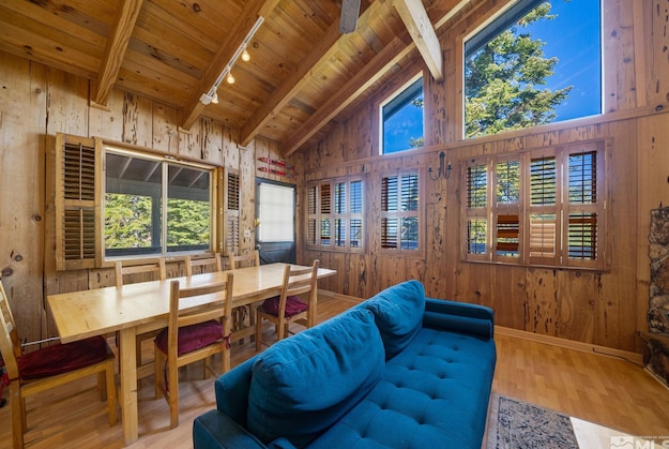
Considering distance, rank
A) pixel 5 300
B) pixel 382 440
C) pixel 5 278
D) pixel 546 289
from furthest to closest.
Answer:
pixel 546 289 → pixel 5 278 → pixel 5 300 → pixel 382 440

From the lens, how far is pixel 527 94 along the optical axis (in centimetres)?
308

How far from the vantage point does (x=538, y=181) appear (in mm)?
2861

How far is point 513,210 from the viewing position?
299cm

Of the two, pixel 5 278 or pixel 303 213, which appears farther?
pixel 303 213

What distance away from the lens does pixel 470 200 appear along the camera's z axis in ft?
10.7

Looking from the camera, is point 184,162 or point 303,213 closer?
point 184,162

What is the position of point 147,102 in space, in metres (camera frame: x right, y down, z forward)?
(-2.31, -1.51, 3.09)

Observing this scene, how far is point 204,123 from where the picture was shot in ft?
12.0

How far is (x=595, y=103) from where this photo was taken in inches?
105

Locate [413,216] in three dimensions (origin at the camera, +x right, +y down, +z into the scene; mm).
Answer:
(1178, -115, 3752)

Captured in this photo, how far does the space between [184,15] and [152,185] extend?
6.42ft

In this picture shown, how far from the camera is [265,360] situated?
925mm

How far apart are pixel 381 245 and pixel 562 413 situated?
263 centimetres

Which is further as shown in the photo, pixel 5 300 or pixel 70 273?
pixel 70 273

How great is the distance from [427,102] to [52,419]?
4861 mm

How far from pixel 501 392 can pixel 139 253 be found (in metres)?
4.07

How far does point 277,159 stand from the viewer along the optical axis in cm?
470

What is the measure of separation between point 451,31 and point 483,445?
4.51 meters

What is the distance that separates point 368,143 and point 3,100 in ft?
13.4

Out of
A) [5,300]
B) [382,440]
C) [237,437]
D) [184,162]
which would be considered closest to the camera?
[237,437]

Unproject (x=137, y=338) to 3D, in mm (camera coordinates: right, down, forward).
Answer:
(-1608, 924, 2043)

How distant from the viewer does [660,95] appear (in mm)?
2372
